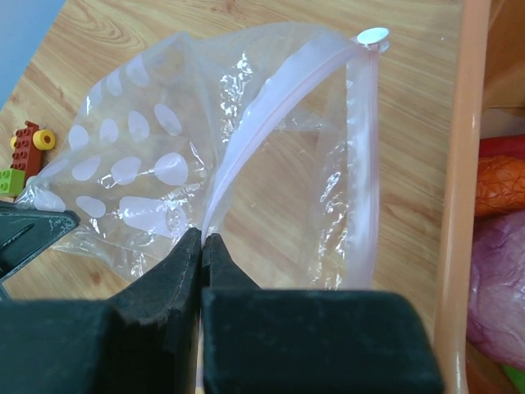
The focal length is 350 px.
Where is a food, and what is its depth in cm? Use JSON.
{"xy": [519, 264], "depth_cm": 15.0}
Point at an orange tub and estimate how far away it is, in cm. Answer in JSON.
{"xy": [514, 30], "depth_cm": 20.2}
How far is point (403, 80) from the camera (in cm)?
30.2
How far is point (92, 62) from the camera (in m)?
0.487
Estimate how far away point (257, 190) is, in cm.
34.2
